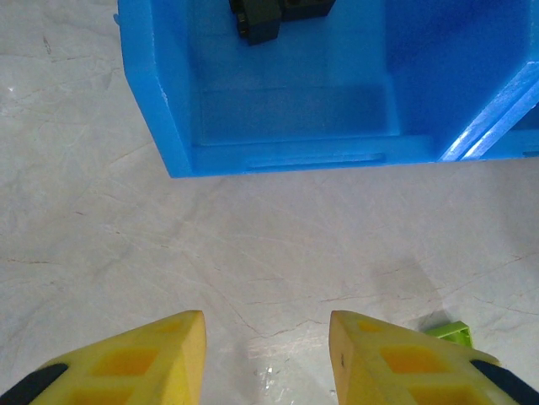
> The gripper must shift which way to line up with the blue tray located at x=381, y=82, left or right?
right
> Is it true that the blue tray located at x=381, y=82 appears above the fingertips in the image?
Yes
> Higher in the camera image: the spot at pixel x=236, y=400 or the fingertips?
The fingertips
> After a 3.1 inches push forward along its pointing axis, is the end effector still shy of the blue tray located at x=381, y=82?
Yes
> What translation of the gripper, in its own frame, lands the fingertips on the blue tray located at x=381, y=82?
3.1 inches to the right, 1.9 inches up, 6.6 inches forward
